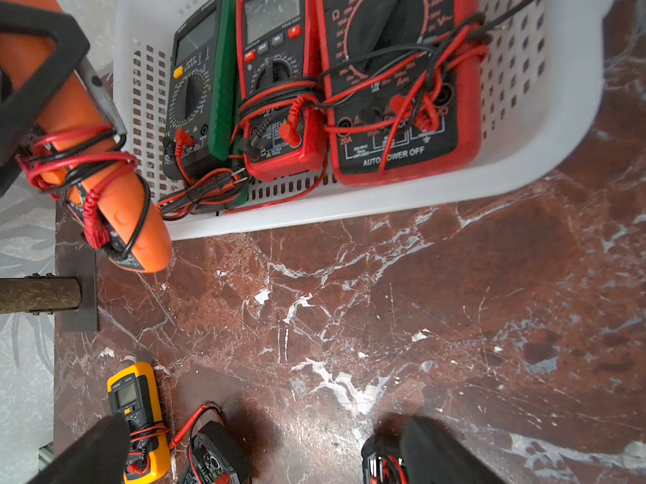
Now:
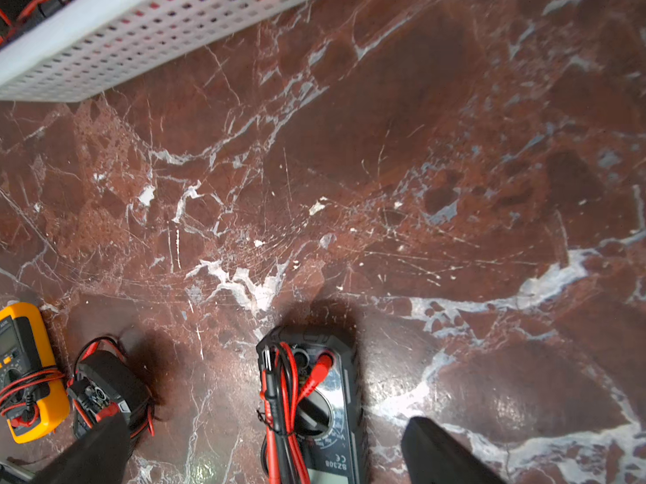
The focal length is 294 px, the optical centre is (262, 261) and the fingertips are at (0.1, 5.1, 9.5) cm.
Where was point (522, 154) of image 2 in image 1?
[620, 330]
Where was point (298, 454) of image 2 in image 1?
out of view
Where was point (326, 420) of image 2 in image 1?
out of view
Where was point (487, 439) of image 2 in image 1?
out of view
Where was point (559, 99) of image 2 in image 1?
out of view
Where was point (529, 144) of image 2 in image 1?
[627, 323]
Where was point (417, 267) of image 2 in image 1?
[517, 407]
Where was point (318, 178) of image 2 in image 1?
[421, 313]
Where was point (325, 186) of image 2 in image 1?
[427, 321]
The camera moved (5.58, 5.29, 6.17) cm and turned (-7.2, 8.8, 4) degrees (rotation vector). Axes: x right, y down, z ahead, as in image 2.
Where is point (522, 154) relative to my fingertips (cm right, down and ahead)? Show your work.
Same point in image 1: (620, 330)
Lens distortion: small, but non-square pixels can throw off triangulation
Depth by eye ≈ 15.5 cm
Right of the camera ≈ 13.7 cm
Down from the camera ≈ -5.3 cm
From the fingertips = (right, down, depth) − fingertips = (13.7, -5.3, 15.5) − (0.1, 5.1, 9.5) = (13.6, -10.4, 6.0) cm
Between the fingers? no
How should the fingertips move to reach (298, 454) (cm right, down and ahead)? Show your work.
Same point in image 1: out of view, so can't triangulate
Depth by eye ≈ 18.7 cm
Right of the camera ≈ 2.3 cm
Down from the camera ≈ 11.5 cm
From the fingertips = (right, down, depth) − fingertips = (2.3, 11.5, 18.7) − (0.1, 5.1, 9.5) = (2.2, 6.4, 9.2) cm
Between the fingers? no
